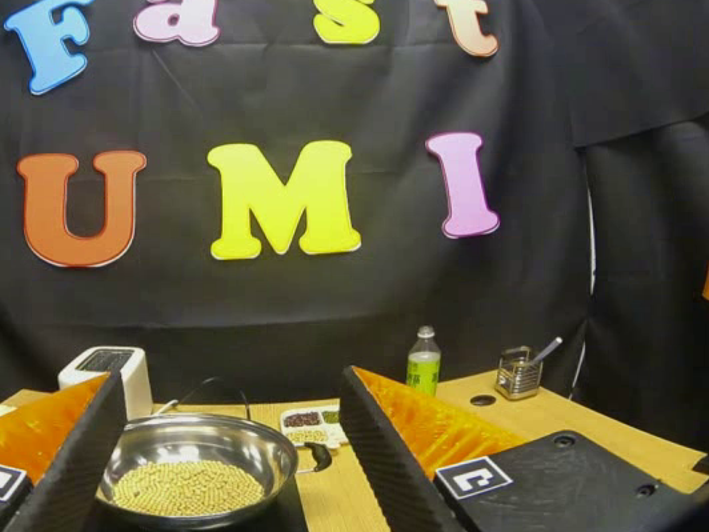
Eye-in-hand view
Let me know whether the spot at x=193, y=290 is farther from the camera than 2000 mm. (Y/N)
N.
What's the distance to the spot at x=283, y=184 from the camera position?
Roughly 935 mm.
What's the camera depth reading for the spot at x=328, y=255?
Roughly 956 mm.
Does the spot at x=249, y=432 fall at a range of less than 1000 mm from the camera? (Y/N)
Y.
